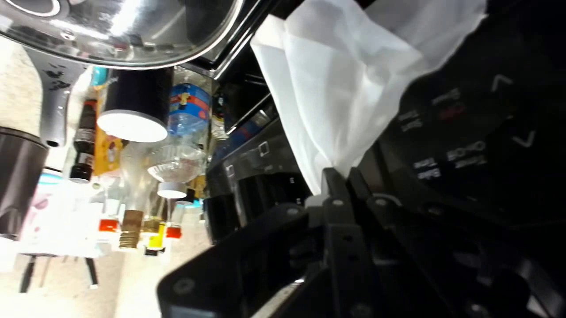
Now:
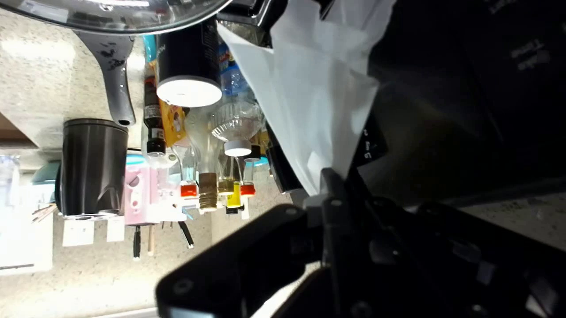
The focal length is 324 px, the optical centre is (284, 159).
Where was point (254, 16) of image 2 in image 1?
[212, 70]
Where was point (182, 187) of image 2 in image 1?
[101, 221]
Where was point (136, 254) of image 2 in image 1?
[23, 289]
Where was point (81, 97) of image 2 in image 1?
[4, 105]
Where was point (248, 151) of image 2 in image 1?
[183, 194]
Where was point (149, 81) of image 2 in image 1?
[89, 104]
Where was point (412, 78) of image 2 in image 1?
hidden
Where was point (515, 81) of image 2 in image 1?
[417, 184]
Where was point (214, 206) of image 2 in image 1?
[134, 246]
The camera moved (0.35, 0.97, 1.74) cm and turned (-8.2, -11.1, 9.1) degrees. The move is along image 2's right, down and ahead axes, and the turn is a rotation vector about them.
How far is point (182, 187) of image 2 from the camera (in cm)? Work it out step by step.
Match in image 1: (101, 221)
Lens distortion: small
Corrected for the turn = (101, 221) rotated by (8.2, 11.1, -9.1) degrees = (186, 191)
Disparity in x = 186 - 182 = 4 px, too small to triangulate
Depth by eye ~ 61.6 cm
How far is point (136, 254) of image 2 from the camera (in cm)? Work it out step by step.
Match in image 1: (23, 289)
Lens distortion: small
Corrected for the turn = (23, 289) rotated by (8.2, 11.1, -9.1) degrees = (138, 255)
Disparity in x = 138 - 136 = 2 px, too small to triangulate
Depth by eye ~ 127.0 cm
